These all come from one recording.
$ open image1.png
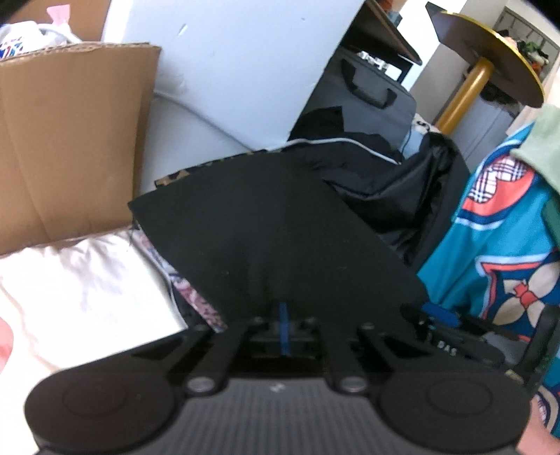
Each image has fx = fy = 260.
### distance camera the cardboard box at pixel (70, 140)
About 14.4 centimeters.

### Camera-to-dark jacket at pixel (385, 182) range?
About 32.6 centimeters.

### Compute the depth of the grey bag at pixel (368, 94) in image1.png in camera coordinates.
About 52.7 centimeters.

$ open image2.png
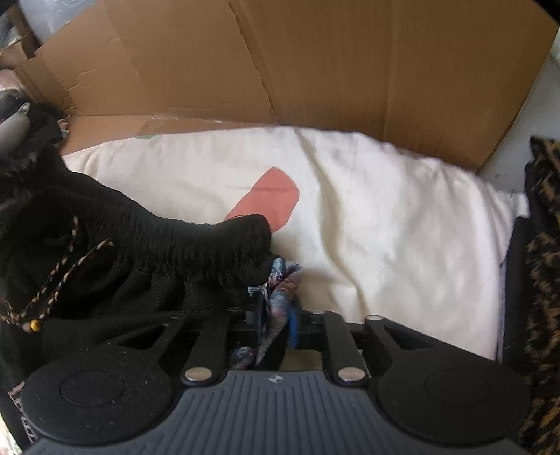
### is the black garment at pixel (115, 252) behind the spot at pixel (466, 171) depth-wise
Nope.

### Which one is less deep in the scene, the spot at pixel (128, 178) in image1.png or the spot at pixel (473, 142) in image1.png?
The spot at pixel (128, 178) in image1.png.

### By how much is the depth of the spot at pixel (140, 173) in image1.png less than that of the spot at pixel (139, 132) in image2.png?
9.7 centimeters.

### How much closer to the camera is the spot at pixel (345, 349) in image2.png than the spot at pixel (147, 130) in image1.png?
13.9 centimeters.

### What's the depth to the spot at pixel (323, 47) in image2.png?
About 16.0 centimeters.

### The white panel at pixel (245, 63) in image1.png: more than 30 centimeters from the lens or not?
Nope.

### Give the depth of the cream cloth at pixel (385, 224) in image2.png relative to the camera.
About 18.0 centimeters.

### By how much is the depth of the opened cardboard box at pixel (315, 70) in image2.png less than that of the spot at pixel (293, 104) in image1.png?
11.9 centimeters.

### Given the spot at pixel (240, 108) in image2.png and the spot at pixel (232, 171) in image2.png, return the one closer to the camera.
The spot at pixel (232, 171) in image2.png.

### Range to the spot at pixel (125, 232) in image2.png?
About 15.3 centimeters.

